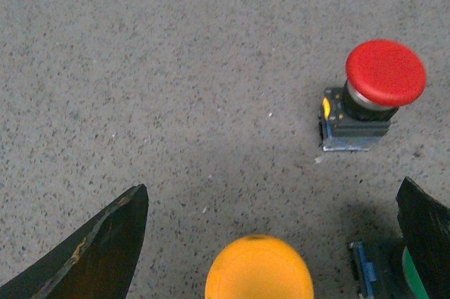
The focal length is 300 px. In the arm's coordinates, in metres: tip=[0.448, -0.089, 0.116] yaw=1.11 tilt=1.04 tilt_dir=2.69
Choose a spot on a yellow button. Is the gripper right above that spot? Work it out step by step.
Yellow button: at (259, 271)
Going straight down, the gripper lands at: (253, 238)
Error right in the picture ≈ -0.002 m
Error up in the picture ≈ -0.023 m
Picture right, in the arm's axes = (cos(yaw), sin(yaw)) = (cos(1.11), sin(1.11)) = (0.445, 0.896)
Picture up, in the arm's axes = (-sin(yaw), cos(yaw)) = (-0.896, 0.445)
Move = error right × picture right + error up × picture up = -0.002 × (0.445, 0.896) + (-0.023) × (-0.896, 0.445) = (0.020, -0.012) m
Target = tip + move = (0.448, -0.089) + (0.020, -0.012) = (0.468, -0.101) m
Distance to move = √(0.020² + (-0.012)²) = 0.023 m
Lined up (within 0.02 m)? 0.023 ≥ 0.02, so no
